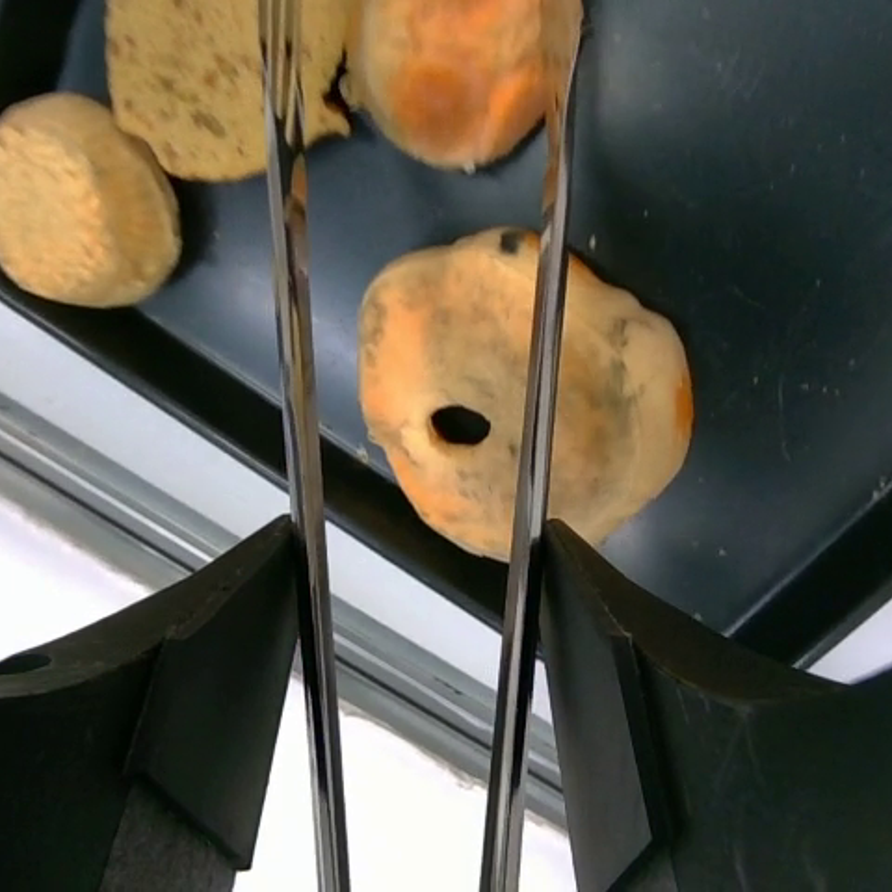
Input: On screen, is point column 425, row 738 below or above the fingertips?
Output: below
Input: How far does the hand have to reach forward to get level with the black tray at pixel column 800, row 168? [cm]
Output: 12
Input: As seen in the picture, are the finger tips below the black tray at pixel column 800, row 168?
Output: yes
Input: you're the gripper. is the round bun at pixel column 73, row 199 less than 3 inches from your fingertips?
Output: no
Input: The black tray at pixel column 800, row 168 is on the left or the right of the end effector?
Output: right
